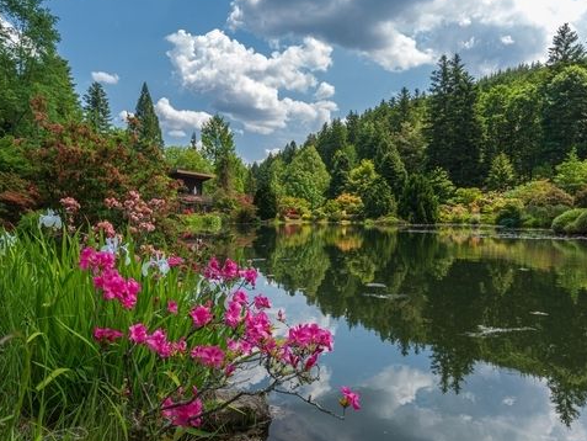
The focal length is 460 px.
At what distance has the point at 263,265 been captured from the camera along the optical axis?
32.8 ft

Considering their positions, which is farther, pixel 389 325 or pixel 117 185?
pixel 117 185

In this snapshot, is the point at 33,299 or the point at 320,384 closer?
the point at 33,299

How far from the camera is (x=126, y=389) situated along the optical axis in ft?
5.97

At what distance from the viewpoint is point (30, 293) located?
7.14 feet

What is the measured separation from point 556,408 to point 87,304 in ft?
10.2

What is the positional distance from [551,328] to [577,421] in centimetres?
221

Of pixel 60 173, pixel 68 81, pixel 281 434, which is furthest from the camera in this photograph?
pixel 68 81

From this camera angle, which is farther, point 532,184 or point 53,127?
point 532,184

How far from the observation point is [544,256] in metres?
11.8

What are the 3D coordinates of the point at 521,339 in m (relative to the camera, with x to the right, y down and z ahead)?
(2.26, 1.18, 4.71)

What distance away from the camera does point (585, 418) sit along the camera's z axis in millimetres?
3128

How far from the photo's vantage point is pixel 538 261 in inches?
423

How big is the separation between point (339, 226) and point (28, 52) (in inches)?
843

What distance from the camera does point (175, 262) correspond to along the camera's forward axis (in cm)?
256

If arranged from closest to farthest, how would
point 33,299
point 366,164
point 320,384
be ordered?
1. point 33,299
2. point 320,384
3. point 366,164

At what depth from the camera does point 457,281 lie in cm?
808

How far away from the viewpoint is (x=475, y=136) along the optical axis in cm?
3923

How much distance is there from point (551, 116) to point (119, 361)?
42.3 metres

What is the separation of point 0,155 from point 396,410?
11562 millimetres

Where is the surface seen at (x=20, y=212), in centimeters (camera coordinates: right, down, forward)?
(-562, -17, 922)

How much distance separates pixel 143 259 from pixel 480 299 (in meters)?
5.15

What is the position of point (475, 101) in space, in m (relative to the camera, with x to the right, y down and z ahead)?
(15.72, -10.31, 40.40)
